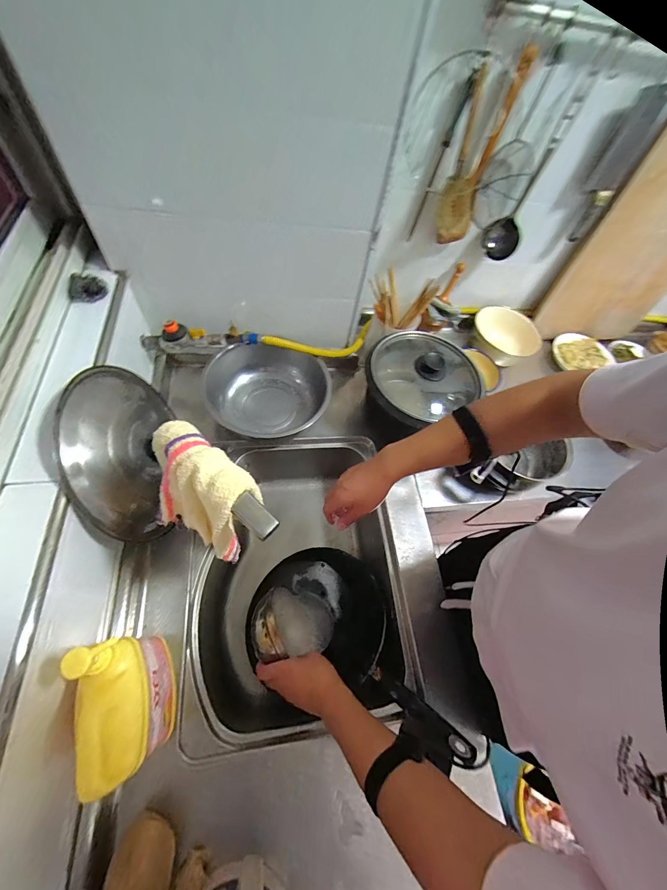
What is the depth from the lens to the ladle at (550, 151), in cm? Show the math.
Edge pixels: (622, 42), (489, 257)
Real size across the line of sight ≈ 51.9 cm
Apparent size = √((622 - 489)² + (257 - 42)²) = 253 px
Focal length ≈ 330 px
Distance from the camera = focal length × real size / apparent size = 330 × 51.9 / 253 = 67.7 cm
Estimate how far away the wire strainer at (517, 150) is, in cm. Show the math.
Edge pixels: (565, 45), (478, 228)
Real size across the line of sight ≈ 40.0 cm
Apparent size = √((565 - 478)² + (228 - 45)²) = 203 px
Distance from the camera = focal length × real size / apparent size = 330 × 40.0 / 203 = 65.0 cm
